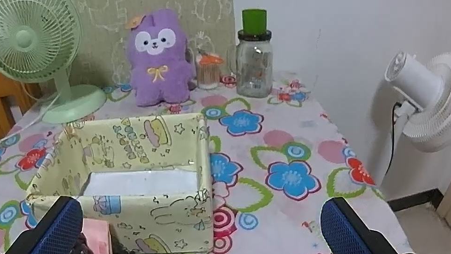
Query: Width of the purple plush toy greater than 7 cm?
Result: Yes
Query: Let me know the depth of the white floor fan.
Result: 53.8 cm
Query: Estimate the real-world distance between the white floor fan at column 440, row 91 and the purple plush toy at column 160, row 70.
Result: 69.3 cm
Query: Give me the depth of the purple plush toy.
Result: 59.3 cm
